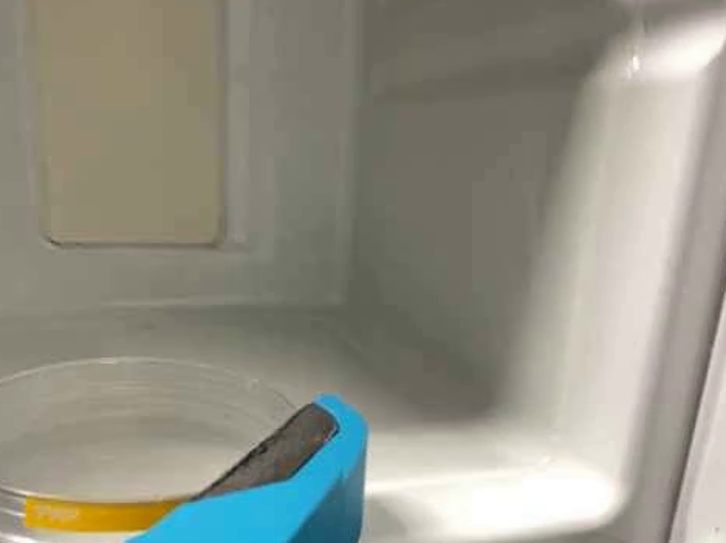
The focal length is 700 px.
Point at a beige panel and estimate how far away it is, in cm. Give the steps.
Pixel: (129, 115)
Edge pixels: (36, 114), (226, 114)
Apparent size = 226 - 36 = 190 px
Actual size: about 9.9 cm
Depth = focal length * actual size / apparent size = 700 * 9.9 / 190 = 36.5 cm
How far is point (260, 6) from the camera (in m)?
0.375
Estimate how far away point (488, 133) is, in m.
0.276
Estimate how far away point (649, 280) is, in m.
0.193
